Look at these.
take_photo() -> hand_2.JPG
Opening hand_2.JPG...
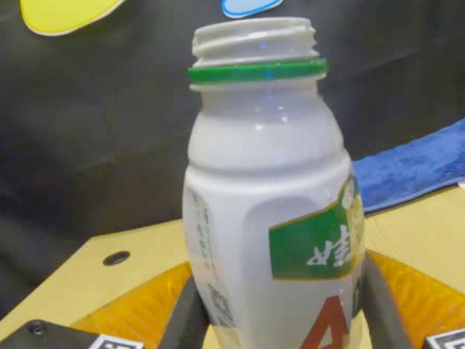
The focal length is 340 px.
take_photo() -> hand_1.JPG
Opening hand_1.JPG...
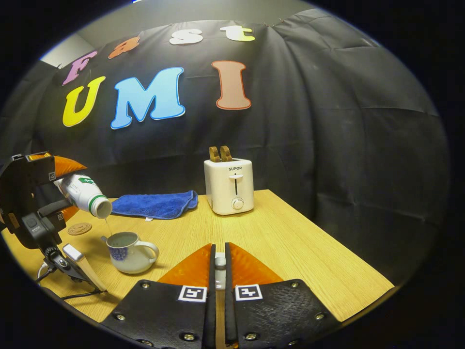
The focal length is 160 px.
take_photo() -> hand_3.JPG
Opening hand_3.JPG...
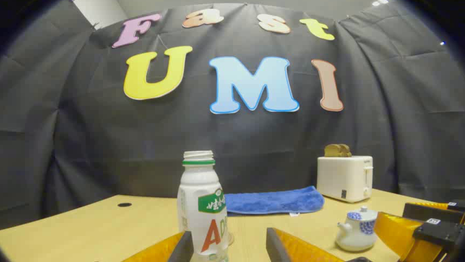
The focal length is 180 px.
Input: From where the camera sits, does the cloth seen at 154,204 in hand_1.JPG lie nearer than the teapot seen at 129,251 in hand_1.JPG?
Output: no
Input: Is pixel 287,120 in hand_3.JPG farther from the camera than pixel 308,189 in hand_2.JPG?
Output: yes
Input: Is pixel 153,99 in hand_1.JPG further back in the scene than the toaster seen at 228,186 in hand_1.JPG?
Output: yes
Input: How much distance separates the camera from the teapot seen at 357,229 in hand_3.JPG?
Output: around 18.5 cm
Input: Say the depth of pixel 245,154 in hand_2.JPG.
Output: around 8.6 cm
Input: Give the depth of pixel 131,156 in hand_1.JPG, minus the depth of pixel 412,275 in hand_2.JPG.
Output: 47.2 cm
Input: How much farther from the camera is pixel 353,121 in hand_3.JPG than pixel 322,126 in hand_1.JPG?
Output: 23.8 cm
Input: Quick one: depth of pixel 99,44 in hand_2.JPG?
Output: around 59.7 cm
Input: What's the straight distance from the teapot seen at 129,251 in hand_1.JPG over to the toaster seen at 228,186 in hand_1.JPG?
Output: around 31.1 cm
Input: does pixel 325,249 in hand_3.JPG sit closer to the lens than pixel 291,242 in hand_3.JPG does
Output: no
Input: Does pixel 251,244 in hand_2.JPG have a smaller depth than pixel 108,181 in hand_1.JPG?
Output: yes
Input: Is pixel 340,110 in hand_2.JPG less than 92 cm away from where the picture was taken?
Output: yes
